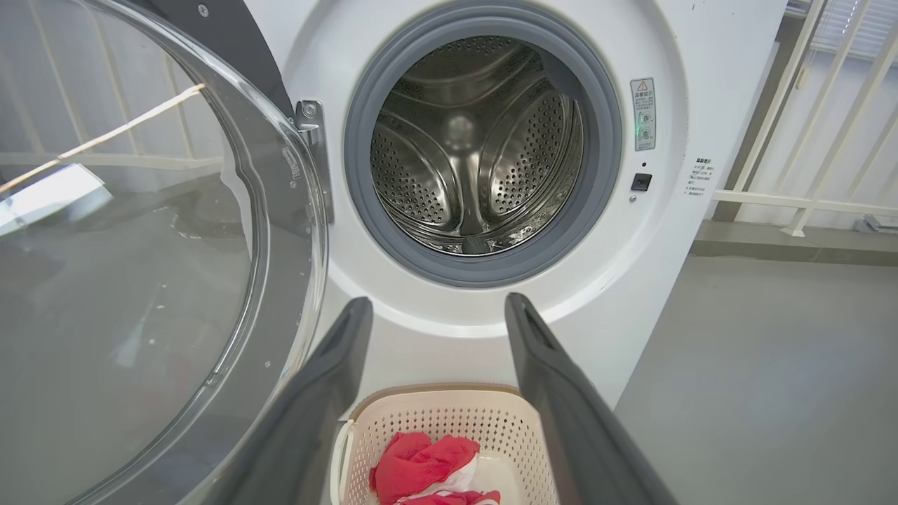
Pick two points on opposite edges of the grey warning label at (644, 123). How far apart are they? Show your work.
True size ≈ 7.8 cm
Edge pixels: (641, 79), (647, 149)
Size in the image = √((647 − 641)² + (149 − 79)²) = 70 px
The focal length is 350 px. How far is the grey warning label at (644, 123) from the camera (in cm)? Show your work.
Distance = focal length × true size / size in the image = 350 × 7.8 / 70 = 39.0 cm
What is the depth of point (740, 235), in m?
1.24
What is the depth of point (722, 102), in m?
0.36
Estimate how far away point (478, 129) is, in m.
0.68
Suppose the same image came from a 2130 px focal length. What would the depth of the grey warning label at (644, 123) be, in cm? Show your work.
Distance = focal length × true size / size in the image = 2130 × 7.8 / 70 = 237.3 cm
